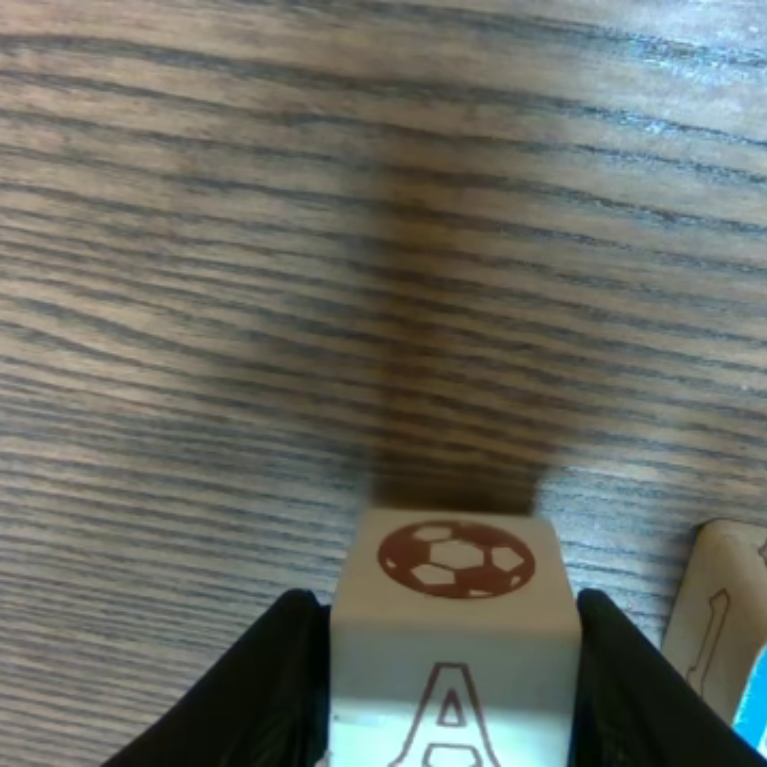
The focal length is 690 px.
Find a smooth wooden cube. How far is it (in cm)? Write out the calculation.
Location: (454, 621)
Edges: (330, 638), (580, 642)
Apparent size = sqrt((580 - 330)^2 + (642 - 638)^2) = 250 px
Actual size ≈ 2.9 cm
Depth = focal length * actual size / apparent size = 690 * 2.9 / 250 = 8.0 cm
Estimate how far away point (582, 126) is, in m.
0.100
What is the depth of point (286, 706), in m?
0.072
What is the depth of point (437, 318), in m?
0.110
